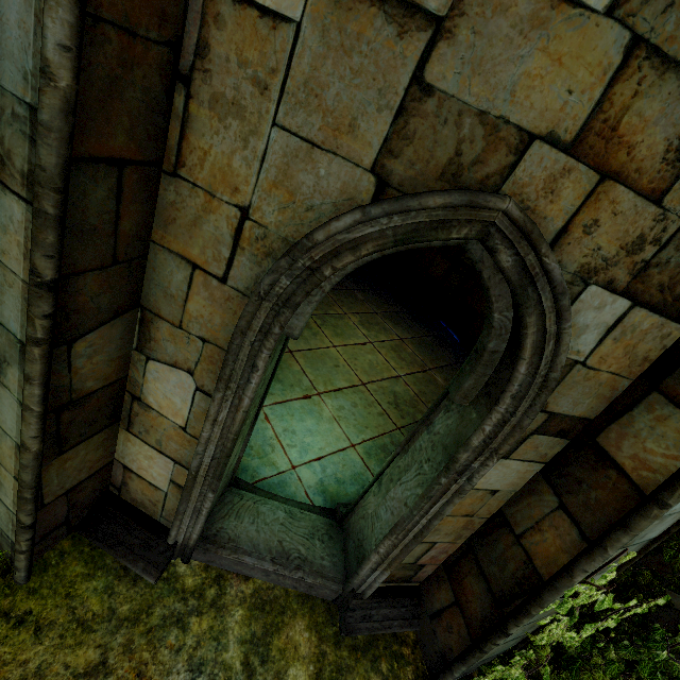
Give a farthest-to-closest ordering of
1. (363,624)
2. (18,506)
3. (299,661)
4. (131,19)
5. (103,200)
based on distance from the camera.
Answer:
(363,624) → (299,661) → (18,506) → (103,200) → (131,19)

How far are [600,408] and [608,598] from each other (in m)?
1.26

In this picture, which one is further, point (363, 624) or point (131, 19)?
point (363, 624)

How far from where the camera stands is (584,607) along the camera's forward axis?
3928 mm

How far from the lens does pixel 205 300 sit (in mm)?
2158

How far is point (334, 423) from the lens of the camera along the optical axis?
18.6 feet

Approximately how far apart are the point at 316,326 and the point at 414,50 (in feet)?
21.1

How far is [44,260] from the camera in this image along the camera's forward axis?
5.11ft

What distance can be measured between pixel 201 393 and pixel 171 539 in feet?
5.73

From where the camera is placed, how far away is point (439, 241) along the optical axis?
188 centimetres

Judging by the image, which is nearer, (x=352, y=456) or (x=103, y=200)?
(x=103, y=200)

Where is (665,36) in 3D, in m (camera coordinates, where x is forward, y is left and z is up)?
(1.30, -1.25, 1.16)

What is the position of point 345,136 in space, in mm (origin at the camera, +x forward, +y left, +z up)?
(1580, -27, 946)

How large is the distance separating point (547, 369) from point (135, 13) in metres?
2.68

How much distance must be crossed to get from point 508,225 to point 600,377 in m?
1.39

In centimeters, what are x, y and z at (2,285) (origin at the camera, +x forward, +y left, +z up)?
(178, 177, 29)

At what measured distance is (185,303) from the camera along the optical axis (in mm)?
2217

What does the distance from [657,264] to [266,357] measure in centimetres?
225

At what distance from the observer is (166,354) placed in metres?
2.45

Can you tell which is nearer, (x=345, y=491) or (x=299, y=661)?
(x=299, y=661)

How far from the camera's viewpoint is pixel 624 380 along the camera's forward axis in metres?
2.35

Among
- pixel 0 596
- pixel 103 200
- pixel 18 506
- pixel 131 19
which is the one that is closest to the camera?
pixel 131 19

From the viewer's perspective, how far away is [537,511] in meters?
2.80
